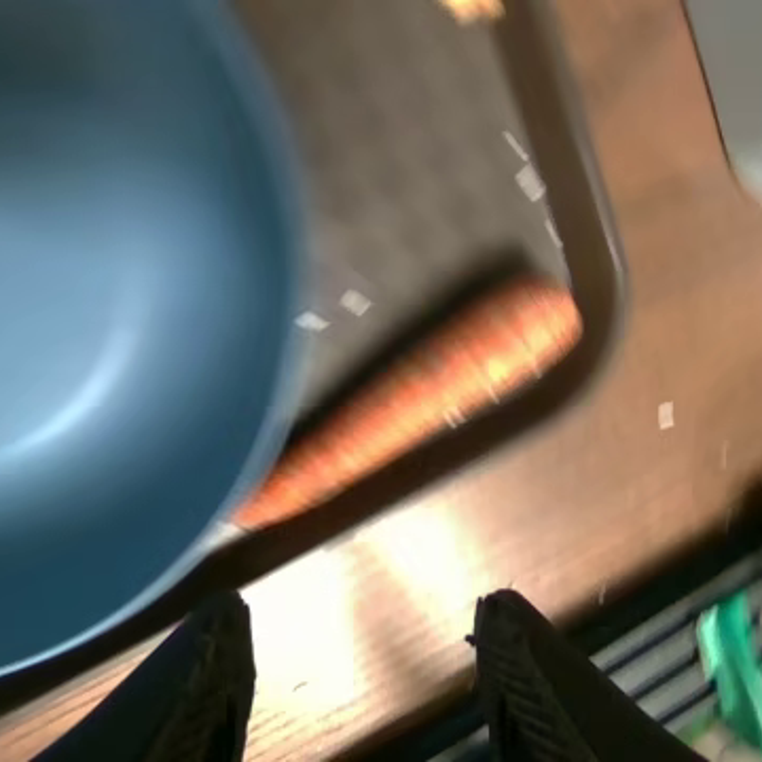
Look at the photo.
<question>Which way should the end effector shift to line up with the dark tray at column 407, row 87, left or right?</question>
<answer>Right.</answer>
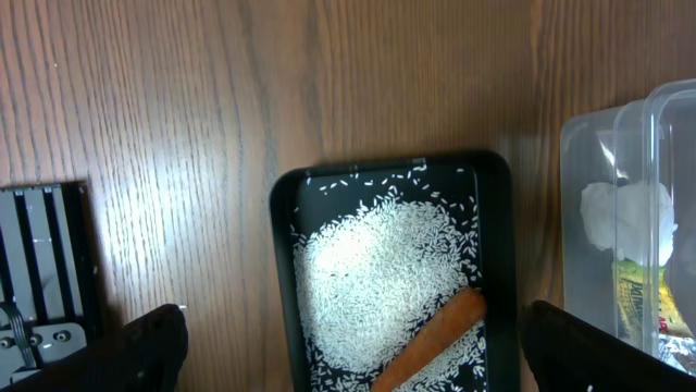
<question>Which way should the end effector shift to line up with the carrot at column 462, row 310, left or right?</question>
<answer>Right.</answer>
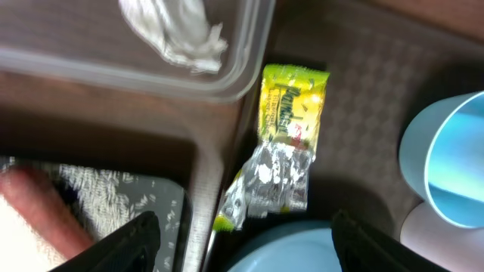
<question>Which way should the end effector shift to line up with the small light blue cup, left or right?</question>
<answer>Right.</answer>
